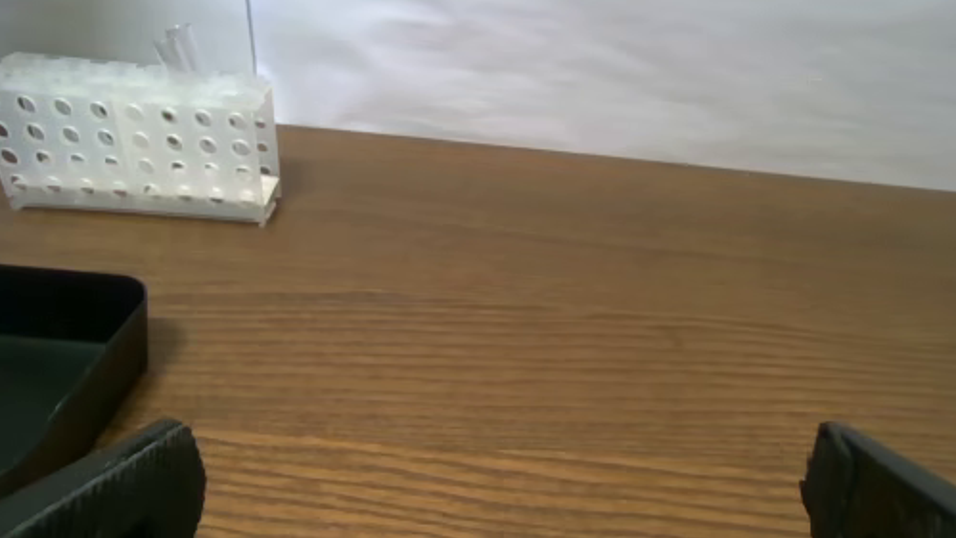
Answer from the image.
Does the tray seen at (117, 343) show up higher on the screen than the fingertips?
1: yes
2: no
1: yes
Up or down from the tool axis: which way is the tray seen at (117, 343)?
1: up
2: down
2: down
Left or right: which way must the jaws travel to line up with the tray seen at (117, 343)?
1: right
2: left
2: left
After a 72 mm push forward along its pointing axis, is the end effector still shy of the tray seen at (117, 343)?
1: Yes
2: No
1: Yes
